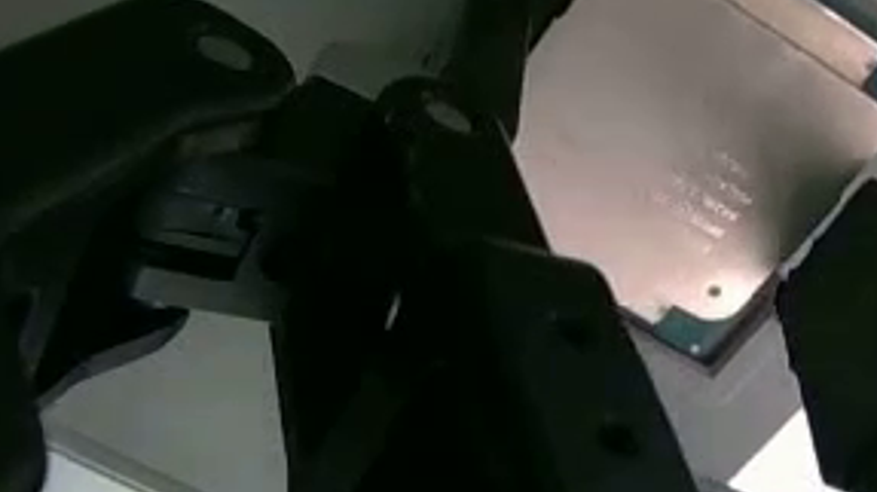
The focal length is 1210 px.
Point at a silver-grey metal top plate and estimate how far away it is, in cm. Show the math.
Pixel: (689, 145)
Endpoints: (542, 44), (798, 242)
Apparent size = sqrt((798 - 542)^2 + (242 - 44)^2) = 324 px
Physical size: about 4.2 cm
Depth = focal length * physical size / apparent size = 1210 * 4.2 / 324 = 15.7 cm
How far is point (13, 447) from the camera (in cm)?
6.3
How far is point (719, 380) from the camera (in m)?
0.171
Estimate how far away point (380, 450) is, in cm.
9.4
